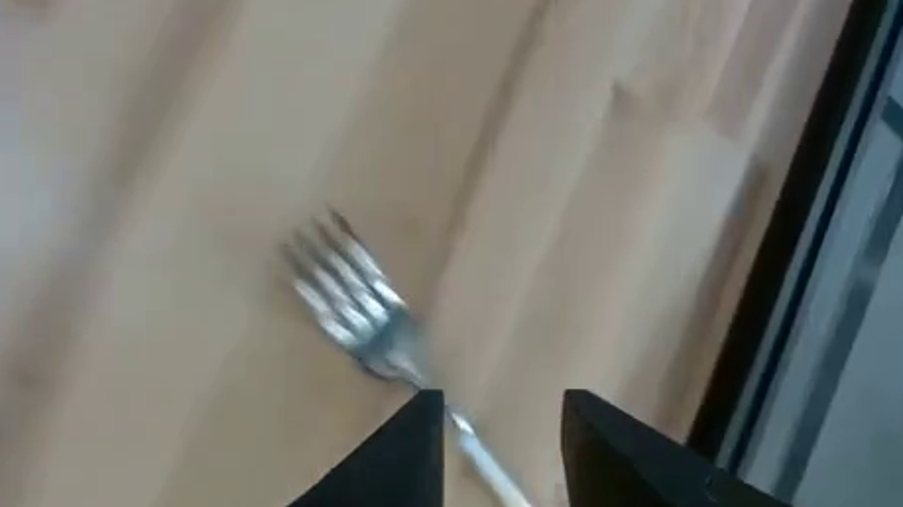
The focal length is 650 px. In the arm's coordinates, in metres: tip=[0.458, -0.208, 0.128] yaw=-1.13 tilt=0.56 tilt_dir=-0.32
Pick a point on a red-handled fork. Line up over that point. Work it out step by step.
Red-handled fork: at (361, 315)
Where the gripper would land: (347, 384)
Offset right in the picture ~ 0.003 m
Offset up in the picture ~ 0.024 m
Picture right, in the arm's axes = (cos(yaw), sin(yaw)) = (cos(-1.13), sin(-1.13)) = (0.427, -0.904)
Picture up, in the arm's axes = (-sin(yaw), cos(yaw)) = (0.904, 0.427)
Move = offset right * picture right + offset up * picture up = 0.003 * (0.427, -0.904) + 0.024 * (0.904, 0.427) = (0.023, 0.008) m
Target = tip + move = (0.458, -0.208) + (0.023, 0.008) = (0.481, -0.200) m
Distance to move = sqrt(0.023**2 + 0.008**2) = 0.024 m
Lined up already (within 0.02 m)? 0.024 >= 0.02, so no
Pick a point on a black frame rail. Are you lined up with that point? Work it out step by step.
Black frame rail: at (817, 240)
Where the gripper would land: (347, 384)
Offset right in the picture ~ 0.215 m
Offset up in the picture ~ 0.061 m
Picture right, in the arm's axes = (cos(yaw), sin(yaw)) = (cos(-1.13), sin(-1.13)) = (0.427, -0.904)
Picture up, in the arm's axes = (-sin(yaw), cos(yaw)) = (0.904, 0.427)
Move = offset right * picture right + offset up * picture up = 0.215 * (0.427, -0.904) + 0.061 * (0.904, 0.427) = (0.147, -0.168) m
Target = tip + move = (0.458, -0.208) + (0.147, -0.168) = (0.605, -0.376) m
Distance to move = sqrt(0.147**2 + (-0.168)**2) = 0.223 m
Lined up (within 0.02 m)? 0.223 >= 0.02, so no
